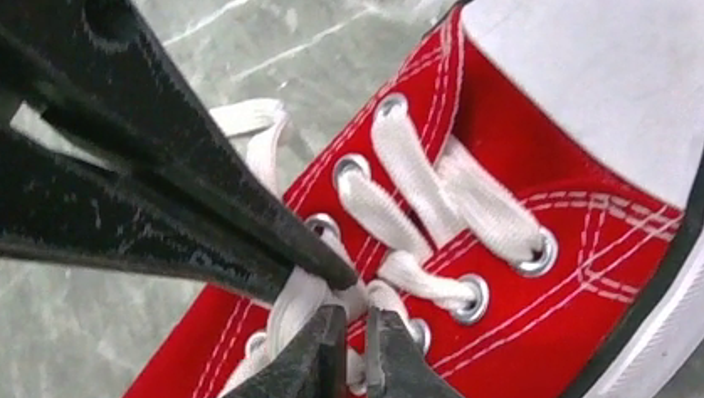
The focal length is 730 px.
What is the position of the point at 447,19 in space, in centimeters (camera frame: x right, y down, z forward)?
(2.1, -3.9, 16.1)

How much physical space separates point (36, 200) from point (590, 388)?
0.10 meters

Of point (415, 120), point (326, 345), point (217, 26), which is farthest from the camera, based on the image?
point (217, 26)

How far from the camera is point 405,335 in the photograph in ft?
0.40

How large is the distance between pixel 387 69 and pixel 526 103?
0.08 meters

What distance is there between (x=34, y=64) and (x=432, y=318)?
0.09 m

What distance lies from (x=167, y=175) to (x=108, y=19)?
1.01 inches

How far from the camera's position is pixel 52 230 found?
106 mm

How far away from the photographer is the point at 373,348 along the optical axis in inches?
4.55

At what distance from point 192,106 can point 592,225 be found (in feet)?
0.24

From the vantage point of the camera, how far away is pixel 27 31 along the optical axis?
0.09 metres

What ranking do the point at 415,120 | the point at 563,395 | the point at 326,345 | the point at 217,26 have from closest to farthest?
the point at 326,345, the point at 563,395, the point at 415,120, the point at 217,26

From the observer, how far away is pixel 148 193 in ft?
0.39

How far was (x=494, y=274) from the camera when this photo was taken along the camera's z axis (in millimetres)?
141

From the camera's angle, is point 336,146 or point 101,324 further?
point 101,324

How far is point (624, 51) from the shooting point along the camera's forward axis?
0.13 meters

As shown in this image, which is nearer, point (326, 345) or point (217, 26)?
point (326, 345)

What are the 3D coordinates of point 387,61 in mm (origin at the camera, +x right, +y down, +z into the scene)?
(11, -41, 222)

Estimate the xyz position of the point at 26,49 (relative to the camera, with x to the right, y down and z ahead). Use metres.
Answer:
(-0.041, -0.019, 0.094)

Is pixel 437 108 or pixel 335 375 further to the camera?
pixel 437 108

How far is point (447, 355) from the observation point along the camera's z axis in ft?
0.47

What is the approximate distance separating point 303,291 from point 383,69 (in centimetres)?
9.9

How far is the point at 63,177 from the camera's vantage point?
104 millimetres
